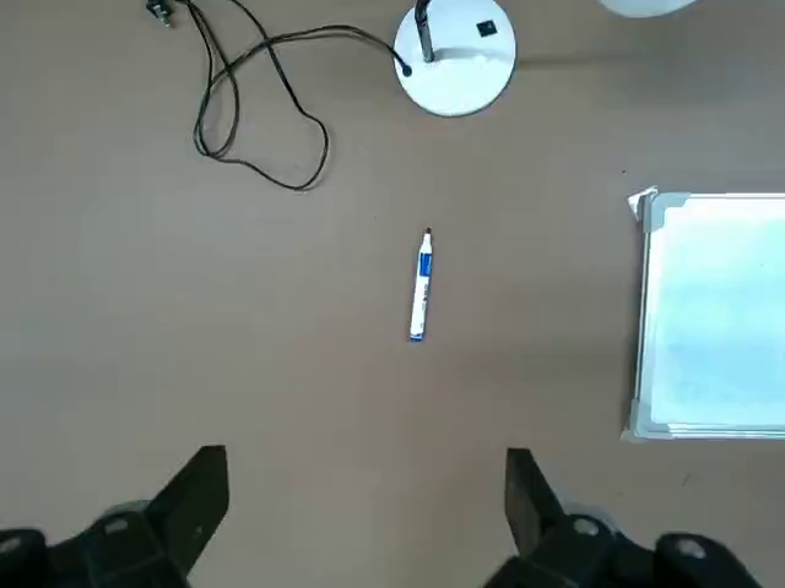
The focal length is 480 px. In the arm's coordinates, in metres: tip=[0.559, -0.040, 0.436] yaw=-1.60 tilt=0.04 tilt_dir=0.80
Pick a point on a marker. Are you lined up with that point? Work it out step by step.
Marker: pixel (426, 254)
Where the gripper would land: (405, 307)
Error right in the picture ~ 0.025 m
Error up in the picture ~ 0.066 m
Picture right, in the arm's axes = (cos(yaw), sin(yaw)) = (cos(-1.60), sin(-1.60)) = (-0.029, -1.000)
Picture up, in the arm's axes = (-sin(yaw), cos(yaw)) = (1.000, -0.029)
Move = error right * picture right + error up * picture up = 0.025 * (-0.029, -1.000) + 0.066 * (1.000, -0.029) = (0.065, -0.027) m
New position = tip + move = (0.559, -0.040) + (0.065, -0.027) = (0.624, -0.067) m
Length of the move = sqrt(0.065**2 + (-0.027)**2) = 0.070 m
Lined up (within 0.02 m)? 0.070 >= 0.02, so no
